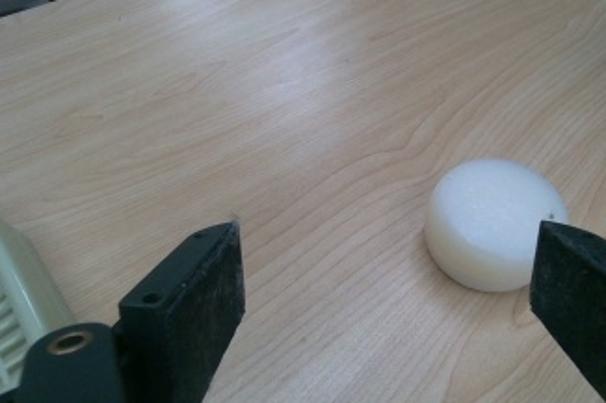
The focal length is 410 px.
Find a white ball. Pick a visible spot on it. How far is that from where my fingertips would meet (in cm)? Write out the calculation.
Where the fingertips would meet: at (380, 249), depth ≈ 11.4 cm
White ball: at (495, 199), depth ≈ 18.8 cm
Forward = object depth - fingertip depth = 18.8 - 11.4 = 7.4 cm
Right of the fingertips ≈ 6.0 cm
Down from the fingertips ≈ -1.8 cm
Distance = √(forward² + right² + down²) = √(7.4² + 6.0² + (-1.8)²) = 9.7 cm
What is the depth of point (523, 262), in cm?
17.7
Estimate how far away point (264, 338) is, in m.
0.189
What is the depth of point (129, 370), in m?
0.066
